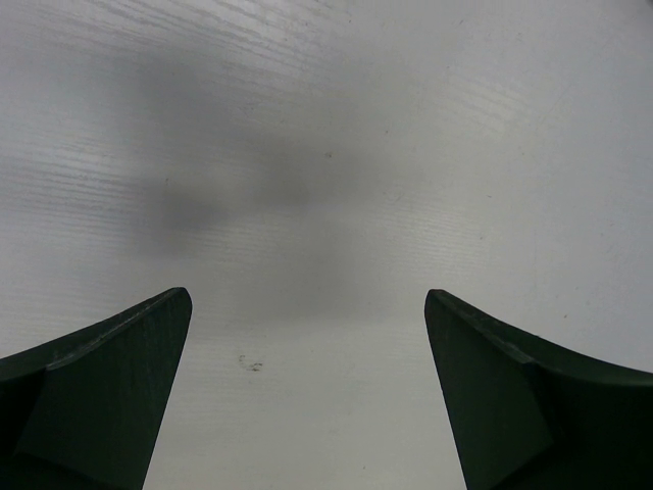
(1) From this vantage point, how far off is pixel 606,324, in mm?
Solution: About 316 millimeters
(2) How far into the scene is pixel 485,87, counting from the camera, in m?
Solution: About 0.199 meters
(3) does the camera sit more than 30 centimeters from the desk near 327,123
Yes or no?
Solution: No
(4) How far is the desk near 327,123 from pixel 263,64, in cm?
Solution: About 3.7 centimeters
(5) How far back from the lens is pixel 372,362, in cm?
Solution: About 26.0 centimeters
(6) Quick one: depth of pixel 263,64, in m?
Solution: About 0.167 meters
